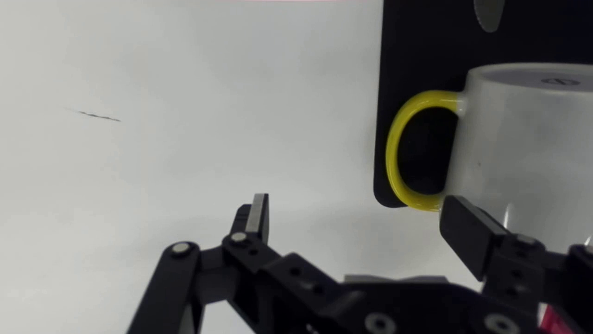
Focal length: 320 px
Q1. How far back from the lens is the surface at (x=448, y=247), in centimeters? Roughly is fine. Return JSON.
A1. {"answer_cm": 26}

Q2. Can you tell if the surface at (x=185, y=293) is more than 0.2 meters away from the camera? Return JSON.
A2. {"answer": false}

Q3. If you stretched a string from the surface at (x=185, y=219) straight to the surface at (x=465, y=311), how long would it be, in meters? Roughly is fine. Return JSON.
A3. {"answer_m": 0.18}

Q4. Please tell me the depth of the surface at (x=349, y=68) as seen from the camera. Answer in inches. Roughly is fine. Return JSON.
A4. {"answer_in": 7}

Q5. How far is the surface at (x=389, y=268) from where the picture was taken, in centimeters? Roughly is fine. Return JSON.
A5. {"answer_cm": 26}

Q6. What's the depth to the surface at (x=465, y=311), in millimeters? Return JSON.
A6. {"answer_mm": 77}

